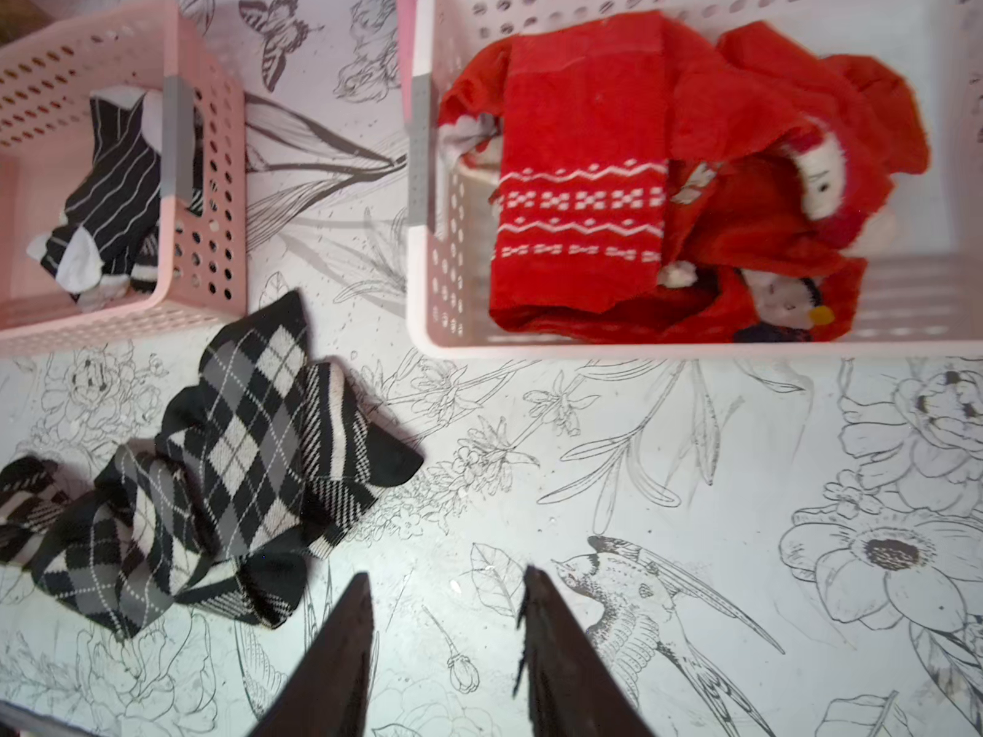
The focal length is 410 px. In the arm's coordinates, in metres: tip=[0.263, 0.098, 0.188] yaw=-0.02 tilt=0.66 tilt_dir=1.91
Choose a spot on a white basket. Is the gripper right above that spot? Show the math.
White basket: at (922, 290)
Going straight down, the gripper lands at: (522, 489)
Offset right in the picture: about 0.217 m
Offset up in the picture: about 0.108 m
Picture right, in the arm's axes = (cos(yaw), sin(yaw)) = (cos(-0.02), sin(-0.02)) = (1.000, -0.020)
Picture up, in the arm's axes = (-sin(yaw), cos(yaw)) = (0.020, 1.000)
Move = offset right * picture right + offset up * picture up = 0.217 * (1.000, -0.020) + 0.108 * (0.020, 1.000) = (0.219, 0.104) m
Target = tip + move = (0.263, 0.098) + (0.219, 0.104) = (0.482, 0.202) m
Length of the move = sqrt(0.219^2 + 0.104^2) = 0.242 m
Lined up (within 0.02 m)? 0.242 >= 0.02, so no
